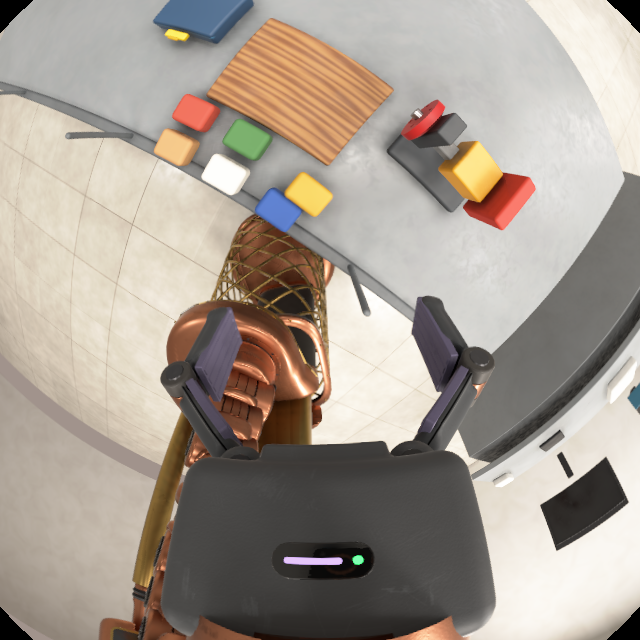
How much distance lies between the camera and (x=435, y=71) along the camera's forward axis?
1.057ft

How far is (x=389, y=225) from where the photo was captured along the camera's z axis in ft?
1.714

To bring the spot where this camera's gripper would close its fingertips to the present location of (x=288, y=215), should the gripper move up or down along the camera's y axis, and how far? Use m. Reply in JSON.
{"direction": "up", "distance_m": 0.197}

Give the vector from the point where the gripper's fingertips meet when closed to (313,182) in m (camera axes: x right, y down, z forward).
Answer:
(-0.014, -0.251, 0.291)

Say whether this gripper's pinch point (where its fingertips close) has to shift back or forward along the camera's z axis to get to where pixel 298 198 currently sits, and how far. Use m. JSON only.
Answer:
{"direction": "forward", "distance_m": 0.306}

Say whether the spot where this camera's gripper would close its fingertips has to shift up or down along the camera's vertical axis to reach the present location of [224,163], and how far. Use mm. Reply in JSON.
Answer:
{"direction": "up", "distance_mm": 289}

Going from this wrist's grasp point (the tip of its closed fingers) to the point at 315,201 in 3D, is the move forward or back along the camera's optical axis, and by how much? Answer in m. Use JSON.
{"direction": "forward", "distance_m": 0.310}

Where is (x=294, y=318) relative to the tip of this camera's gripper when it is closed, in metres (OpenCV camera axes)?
(-0.066, -0.003, 0.509)

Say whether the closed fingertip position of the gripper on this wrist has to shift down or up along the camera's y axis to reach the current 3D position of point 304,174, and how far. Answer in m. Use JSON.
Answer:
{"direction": "up", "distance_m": 0.264}

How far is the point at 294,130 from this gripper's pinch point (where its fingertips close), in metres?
0.441

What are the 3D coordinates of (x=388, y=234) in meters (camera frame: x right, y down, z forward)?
(0.150, -0.188, 0.534)

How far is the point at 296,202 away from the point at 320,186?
54 millimetres

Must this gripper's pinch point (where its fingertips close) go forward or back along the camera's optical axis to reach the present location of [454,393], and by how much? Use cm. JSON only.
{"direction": "back", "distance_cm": 5.9}

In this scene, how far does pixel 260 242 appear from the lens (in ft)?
3.918

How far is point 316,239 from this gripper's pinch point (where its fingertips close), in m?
0.428

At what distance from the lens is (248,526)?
1.54 inches

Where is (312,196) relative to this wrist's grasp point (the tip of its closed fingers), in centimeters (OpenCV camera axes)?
(-1.6, -22.8, 30.5)

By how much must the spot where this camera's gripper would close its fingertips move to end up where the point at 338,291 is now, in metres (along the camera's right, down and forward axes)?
(0.111, -0.174, 1.442)

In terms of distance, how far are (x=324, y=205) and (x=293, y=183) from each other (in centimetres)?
7.2

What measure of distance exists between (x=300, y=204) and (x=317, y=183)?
0.051 m
